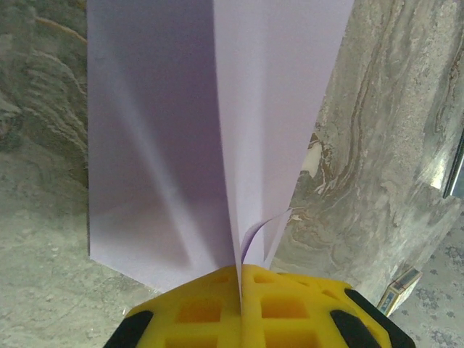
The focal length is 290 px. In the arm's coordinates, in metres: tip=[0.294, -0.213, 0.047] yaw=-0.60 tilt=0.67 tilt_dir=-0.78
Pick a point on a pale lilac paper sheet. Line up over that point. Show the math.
Pale lilac paper sheet: pixel (192, 168)
Where the gripper would land: (192, 230)
Error right in the image ≈ 0.004 m
Error up in the image ≈ 0.027 m
Image right, in the arm's axes = (cos(yaw), sin(yaw)) = (cos(-0.60), sin(-0.60)) = (0.825, -0.565)
Image up, in the arm's axes = (-sin(yaw), cos(yaw)) = (0.565, 0.825)
Move = error right × image right + error up × image up = 0.004 × (0.825, -0.565) + 0.027 × (0.565, 0.825) = (0.019, 0.020) m
Goal = tip + move = (0.294, -0.213) + (0.019, 0.020) = (0.313, -0.193) m
Distance to move = √(0.019² + 0.020²) = 0.028 m
Lined up before moving (within 0.02 m)? 0.028 ≥ 0.02, so no
